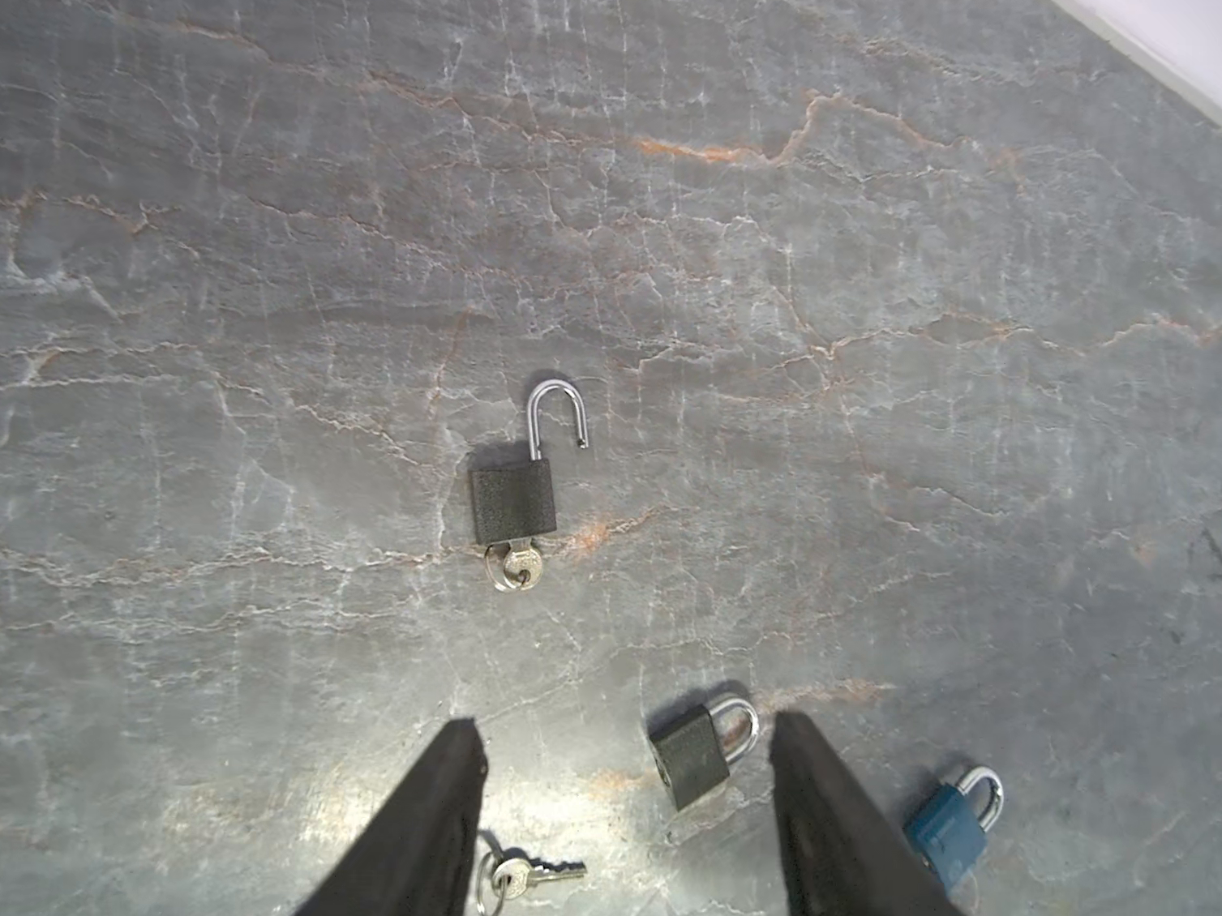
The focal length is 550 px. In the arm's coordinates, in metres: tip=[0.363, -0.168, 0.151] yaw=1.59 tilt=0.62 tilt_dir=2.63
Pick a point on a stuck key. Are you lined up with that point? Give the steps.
Stuck key: at (515, 567)
Spot straight below the gripper: (494, 594)
Gap right in the picture ≈ 0.007 m
Gap up in the picture ≈ 0.011 m
Picture right, in the arm's axes = (cos(yaw), sin(yaw)) = (cos(1.59), sin(1.59)) = (-0.019, 1.000)
Picture up, in the arm's axes = (-sin(yaw), cos(yaw)) = (-1.000, -0.019)
Move = gap right × picture right + gap up × picture up = 0.007 × (-0.019, 1.000) + 0.011 × (-1.000, -0.019) = (-0.011, 0.007) m
New position = tip + move = (0.363, -0.168) + (-0.011, 0.007) = (0.352, -0.161) m
Distance to move = √((-0.011)² + 0.007²) = 0.013 m
Lined up (within 0.02 m)? 0.013 < 0.02, so yes
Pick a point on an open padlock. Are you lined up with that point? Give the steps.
Open padlock: at (511, 502)
Spot straight below the gripper: (494, 594)
Gap right in the picture ≈ 0.005 m
Gap up in the picture ≈ 0.036 m
Picture right, in the arm's axes = (cos(yaw), sin(yaw)) = (cos(1.59), sin(1.59)) = (-0.019, 1.000)
Picture up, in the arm's axes = (-sin(yaw), cos(yaw)) = (-1.000, -0.019)
Move = gap right × picture right + gap up × picture up = 0.005 × (-0.019, 1.000) + 0.036 × (-1.000, -0.019) = (-0.036, 0.004) m
New position = tip + move = (0.363, -0.168) + (-0.036, 0.004) = (0.327, -0.164) m
Distance to move = √((-0.036)² + 0.004²) = 0.036 m
Lined up (within 0.02 m)? 0.036 ≥ 0.02, so no
